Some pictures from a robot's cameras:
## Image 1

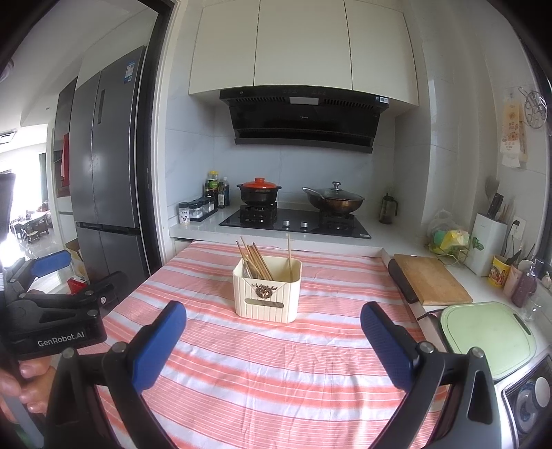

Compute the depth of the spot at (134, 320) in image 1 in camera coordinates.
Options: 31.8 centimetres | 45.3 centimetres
45.3 centimetres
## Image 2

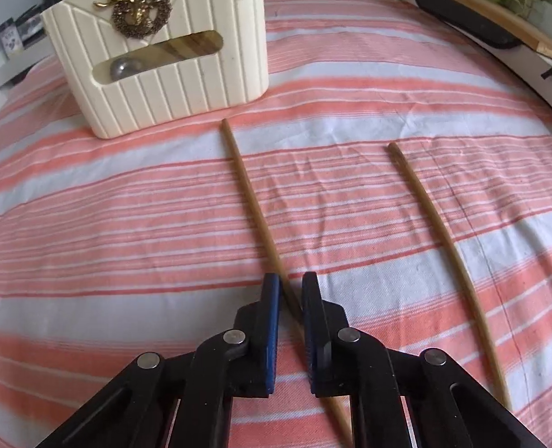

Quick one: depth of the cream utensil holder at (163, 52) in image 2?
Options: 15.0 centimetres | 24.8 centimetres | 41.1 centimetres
15.0 centimetres
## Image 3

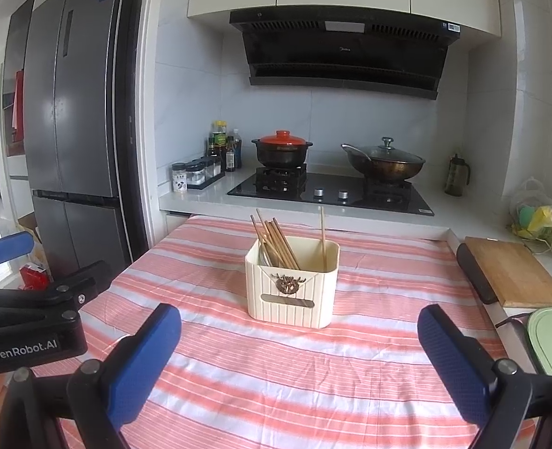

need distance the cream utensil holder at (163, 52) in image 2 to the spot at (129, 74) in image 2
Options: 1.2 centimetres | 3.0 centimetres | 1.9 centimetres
3.0 centimetres
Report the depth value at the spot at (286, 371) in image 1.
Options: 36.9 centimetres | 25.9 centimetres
36.9 centimetres
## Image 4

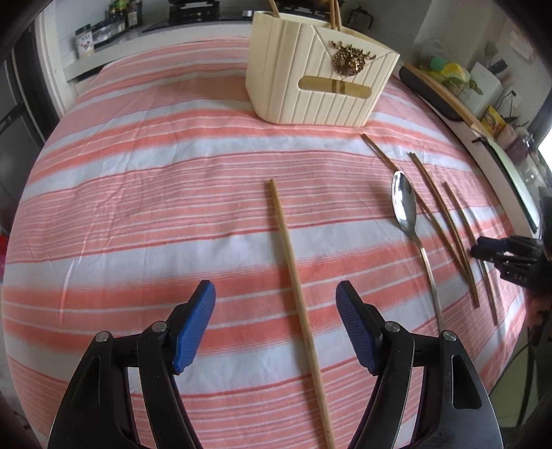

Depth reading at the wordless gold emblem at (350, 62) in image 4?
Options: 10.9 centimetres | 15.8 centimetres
15.8 centimetres
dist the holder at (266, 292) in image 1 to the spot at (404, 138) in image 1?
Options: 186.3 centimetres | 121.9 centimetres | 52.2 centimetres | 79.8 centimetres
121.9 centimetres
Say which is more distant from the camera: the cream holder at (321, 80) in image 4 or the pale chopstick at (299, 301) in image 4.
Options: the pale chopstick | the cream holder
the cream holder
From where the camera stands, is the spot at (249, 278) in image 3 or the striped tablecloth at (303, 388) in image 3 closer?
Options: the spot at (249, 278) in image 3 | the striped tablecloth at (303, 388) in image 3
the striped tablecloth at (303, 388) in image 3
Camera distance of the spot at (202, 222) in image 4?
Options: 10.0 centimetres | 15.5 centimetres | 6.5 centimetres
15.5 centimetres
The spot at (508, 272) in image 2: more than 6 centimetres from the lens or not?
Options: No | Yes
Yes
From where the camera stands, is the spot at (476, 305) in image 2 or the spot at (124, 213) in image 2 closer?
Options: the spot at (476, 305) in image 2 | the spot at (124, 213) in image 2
the spot at (476, 305) in image 2
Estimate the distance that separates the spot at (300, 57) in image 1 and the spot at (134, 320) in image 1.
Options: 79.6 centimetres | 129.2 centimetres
129.2 centimetres
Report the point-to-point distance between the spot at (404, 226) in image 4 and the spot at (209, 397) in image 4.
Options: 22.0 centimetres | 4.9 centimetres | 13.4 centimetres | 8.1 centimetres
22.0 centimetres
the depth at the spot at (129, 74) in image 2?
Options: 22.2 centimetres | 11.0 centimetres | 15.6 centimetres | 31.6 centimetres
15.6 centimetres
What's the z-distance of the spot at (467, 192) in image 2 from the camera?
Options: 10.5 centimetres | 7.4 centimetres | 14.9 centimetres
14.9 centimetres
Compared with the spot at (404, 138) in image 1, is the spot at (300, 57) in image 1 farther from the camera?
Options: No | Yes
No
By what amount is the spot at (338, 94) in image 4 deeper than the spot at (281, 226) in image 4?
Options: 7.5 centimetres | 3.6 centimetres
3.6 centimetres
